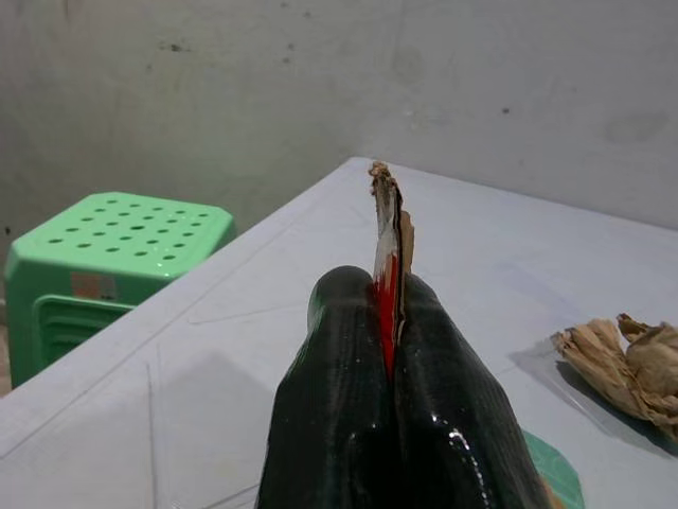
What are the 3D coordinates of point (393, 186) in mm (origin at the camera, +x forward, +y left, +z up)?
(80, -10, 12)

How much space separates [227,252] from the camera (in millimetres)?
340

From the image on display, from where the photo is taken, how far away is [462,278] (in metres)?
0.376

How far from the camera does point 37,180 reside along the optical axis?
929mm

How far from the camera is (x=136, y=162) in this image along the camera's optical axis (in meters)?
0.863

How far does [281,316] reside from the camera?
0.898 feet

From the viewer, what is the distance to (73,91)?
0.841m

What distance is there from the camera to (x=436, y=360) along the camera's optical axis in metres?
0.062

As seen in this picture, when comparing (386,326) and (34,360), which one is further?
(34,360)

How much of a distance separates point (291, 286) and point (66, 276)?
41.9 centimetres

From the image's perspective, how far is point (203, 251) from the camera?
64.1cm

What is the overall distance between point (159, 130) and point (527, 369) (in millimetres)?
802

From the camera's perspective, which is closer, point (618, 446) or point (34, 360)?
point (618, 446)

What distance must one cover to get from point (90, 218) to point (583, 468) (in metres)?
0.710

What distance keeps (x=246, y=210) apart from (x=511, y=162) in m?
0.519

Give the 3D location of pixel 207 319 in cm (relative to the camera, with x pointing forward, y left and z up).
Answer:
(25.8, 8.2, -4.0)

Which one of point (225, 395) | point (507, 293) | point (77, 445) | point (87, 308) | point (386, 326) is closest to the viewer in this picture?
point (386, 326)
